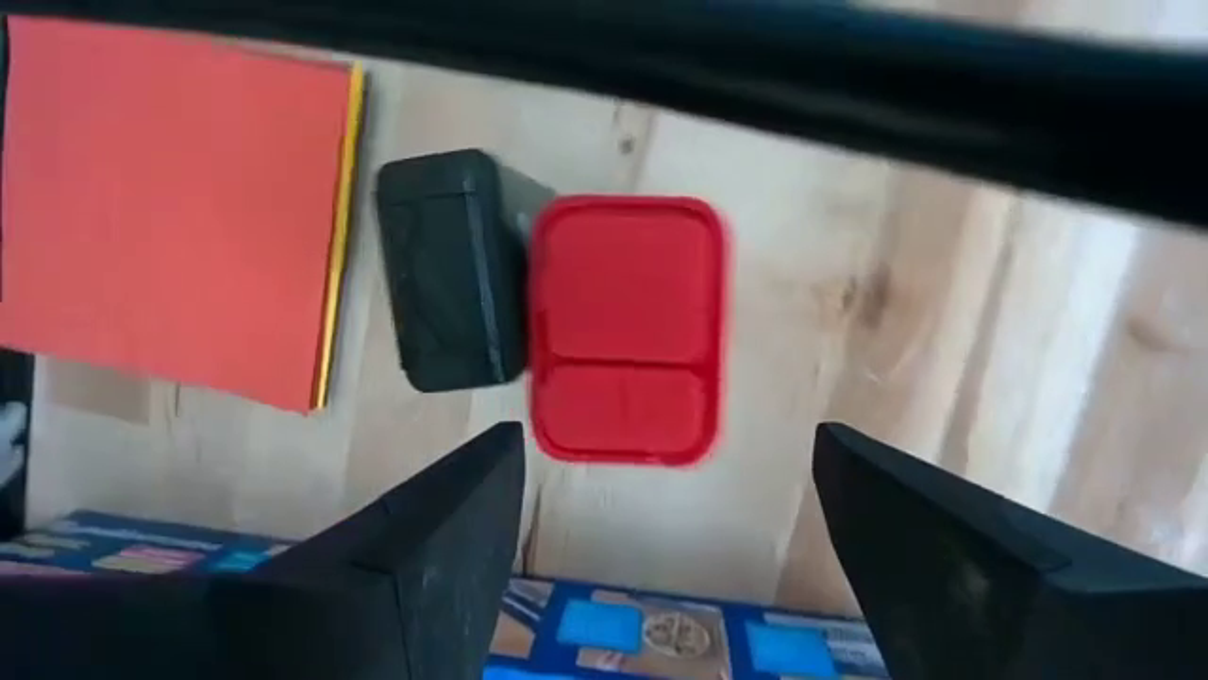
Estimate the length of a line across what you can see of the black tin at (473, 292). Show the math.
Physical size ≈ 5.6 cm
Edge pixels: (458, 152), (484, 386)
Apparent size = √((484 - 458)² + (386 - 152)²) = 235 px
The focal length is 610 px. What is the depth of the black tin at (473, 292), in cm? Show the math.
Depth = focal length × physical size / apparent size = 610 × 5.6 / 235 = 14.5 cm
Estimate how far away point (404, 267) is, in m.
0.15
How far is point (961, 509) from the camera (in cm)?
7.1
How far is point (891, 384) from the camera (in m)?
0.22
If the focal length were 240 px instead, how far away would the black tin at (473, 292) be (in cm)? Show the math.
Depth = focal length × physical size / apparent size = 240 × 5.6 / 235 = 5.7 cm
